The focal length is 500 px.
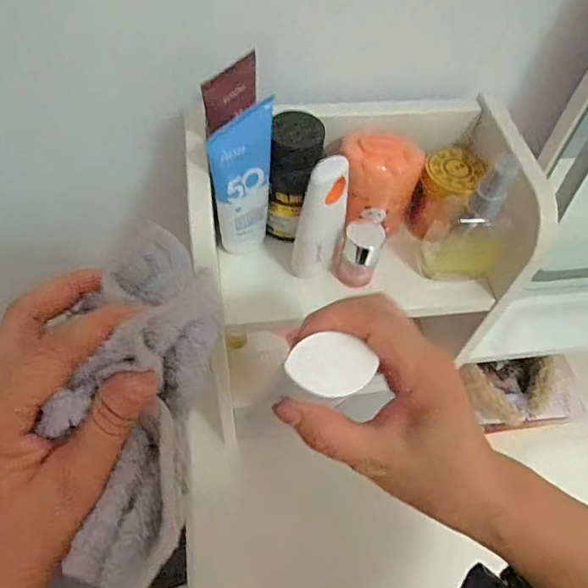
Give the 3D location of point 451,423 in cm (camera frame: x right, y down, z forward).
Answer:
(7.4, 6.1, 23.6)

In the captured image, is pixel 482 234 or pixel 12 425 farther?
pixel 482 234

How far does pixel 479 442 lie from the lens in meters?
0.24

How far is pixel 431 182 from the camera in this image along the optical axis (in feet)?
1.29

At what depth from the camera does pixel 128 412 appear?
203mm

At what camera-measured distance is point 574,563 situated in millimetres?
241

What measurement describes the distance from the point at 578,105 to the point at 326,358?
33.0 centimetres

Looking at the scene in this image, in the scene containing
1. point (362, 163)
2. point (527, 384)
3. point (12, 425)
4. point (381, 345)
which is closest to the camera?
point (12, 425)

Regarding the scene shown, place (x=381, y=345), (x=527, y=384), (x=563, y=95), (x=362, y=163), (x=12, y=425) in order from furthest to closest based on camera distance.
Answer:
(x=527, y=384) → (x=563, y=95) → (x=362, y=163) → (x=381, y=345) → (x=12, y=425)

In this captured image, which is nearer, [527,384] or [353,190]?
[353,190]

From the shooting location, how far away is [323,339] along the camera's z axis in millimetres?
229

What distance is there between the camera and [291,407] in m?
0.24

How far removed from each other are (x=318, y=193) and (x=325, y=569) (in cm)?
45.1

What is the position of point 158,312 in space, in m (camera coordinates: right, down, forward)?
(-0.052, 0.007, 0.193)

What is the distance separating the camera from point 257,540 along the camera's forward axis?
22.58 inches

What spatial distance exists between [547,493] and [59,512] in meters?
0.23

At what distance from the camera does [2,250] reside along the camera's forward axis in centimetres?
73.1

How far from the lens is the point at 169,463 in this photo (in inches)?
8.05

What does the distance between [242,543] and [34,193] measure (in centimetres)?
57.2

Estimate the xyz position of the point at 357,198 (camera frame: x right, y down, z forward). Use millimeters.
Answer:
(49, -74, 390)

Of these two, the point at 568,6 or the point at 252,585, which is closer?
the point at 568,6

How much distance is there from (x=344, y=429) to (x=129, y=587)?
0.11 metres

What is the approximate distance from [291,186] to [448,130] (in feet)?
0.47
